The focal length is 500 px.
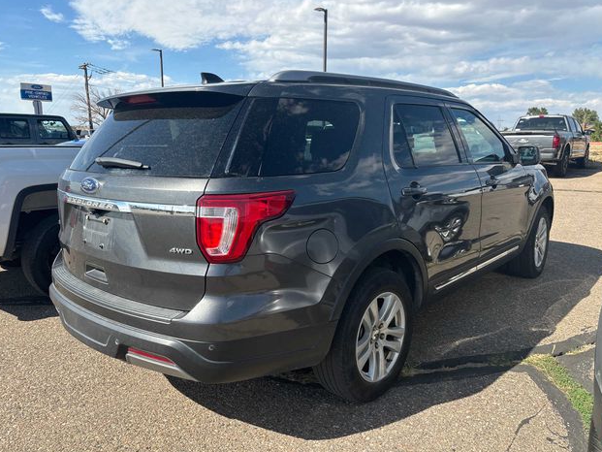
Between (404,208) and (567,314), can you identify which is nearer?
(404,208)

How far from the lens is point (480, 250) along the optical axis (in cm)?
405

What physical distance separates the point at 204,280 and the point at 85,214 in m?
0.95

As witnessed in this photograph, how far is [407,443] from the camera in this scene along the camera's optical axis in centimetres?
263

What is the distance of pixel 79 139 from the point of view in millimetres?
10839

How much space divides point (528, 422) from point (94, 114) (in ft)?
187

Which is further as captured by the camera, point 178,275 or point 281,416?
point 281,416

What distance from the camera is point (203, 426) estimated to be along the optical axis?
2801 mm

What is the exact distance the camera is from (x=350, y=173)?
276cm

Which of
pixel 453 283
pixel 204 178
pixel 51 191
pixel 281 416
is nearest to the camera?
pixel 204 178

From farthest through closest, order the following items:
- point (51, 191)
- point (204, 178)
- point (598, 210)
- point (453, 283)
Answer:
1. point (598, 210)
2. point (51, 191)
3. point (453, 283)
4. point (204, 178)

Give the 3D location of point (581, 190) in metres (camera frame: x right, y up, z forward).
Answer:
(7.24, 0.91, 12.87)

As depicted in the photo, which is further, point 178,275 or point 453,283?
point 453,283

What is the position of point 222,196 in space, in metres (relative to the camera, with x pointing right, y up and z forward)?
(-0.35, 0.13, 2.24)

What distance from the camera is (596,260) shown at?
6177 millimetres

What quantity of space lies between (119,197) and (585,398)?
2915mm

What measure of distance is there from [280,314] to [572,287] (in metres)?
4.00

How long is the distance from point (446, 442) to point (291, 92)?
2.02 metres

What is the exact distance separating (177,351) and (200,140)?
1.02 metres

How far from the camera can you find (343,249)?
2.59 metres

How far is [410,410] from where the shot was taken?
2.93 meters

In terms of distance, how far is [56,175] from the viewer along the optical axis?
14.8ft

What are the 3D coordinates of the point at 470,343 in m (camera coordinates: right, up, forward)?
(1.29, -0.90, 3.80)
